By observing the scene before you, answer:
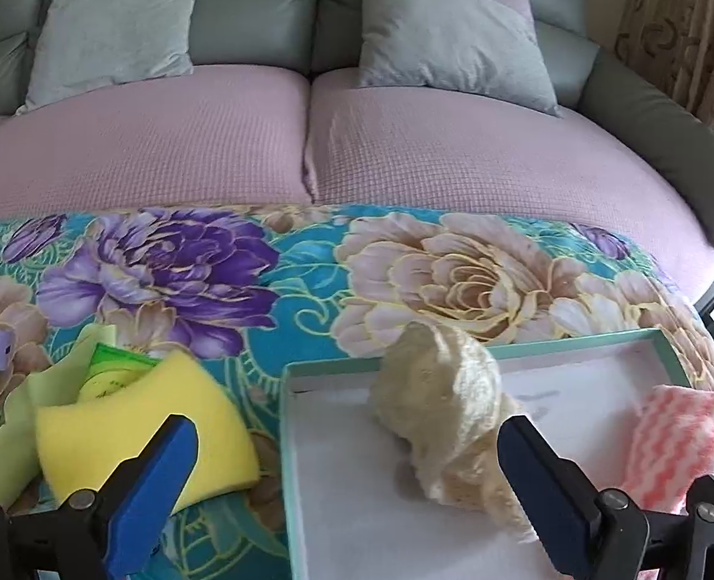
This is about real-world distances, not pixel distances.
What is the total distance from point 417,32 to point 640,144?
0.56 metres

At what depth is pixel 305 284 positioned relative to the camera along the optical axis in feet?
0.88

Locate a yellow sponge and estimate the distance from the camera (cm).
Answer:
(141, 427), 13.9 cm

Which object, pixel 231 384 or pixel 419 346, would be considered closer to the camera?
pixel 419 346

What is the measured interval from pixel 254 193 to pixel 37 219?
24.5 cm

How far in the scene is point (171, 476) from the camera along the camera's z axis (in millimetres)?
86

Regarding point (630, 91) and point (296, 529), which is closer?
point (296, 529)

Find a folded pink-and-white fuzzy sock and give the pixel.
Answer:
(677, 449)

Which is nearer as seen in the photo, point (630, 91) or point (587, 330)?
point (587, 330)

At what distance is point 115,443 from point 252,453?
6.4 centimetres

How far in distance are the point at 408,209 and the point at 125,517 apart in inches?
13.10

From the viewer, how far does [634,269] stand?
336 millimetres

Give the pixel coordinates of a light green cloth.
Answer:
(16, 446)

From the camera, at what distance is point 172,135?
416mm

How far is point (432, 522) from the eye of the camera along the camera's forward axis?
16.7 cm

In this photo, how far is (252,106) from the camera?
1.664ft

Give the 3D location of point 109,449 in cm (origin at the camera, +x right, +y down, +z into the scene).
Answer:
(-10.5, 6.7, 12.7)

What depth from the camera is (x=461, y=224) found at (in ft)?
1.13

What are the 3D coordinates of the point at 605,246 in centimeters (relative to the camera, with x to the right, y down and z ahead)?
(27.6, -5.2, 35.9)

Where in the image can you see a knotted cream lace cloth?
(446, 408)

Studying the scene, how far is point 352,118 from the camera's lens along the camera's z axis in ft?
1.68
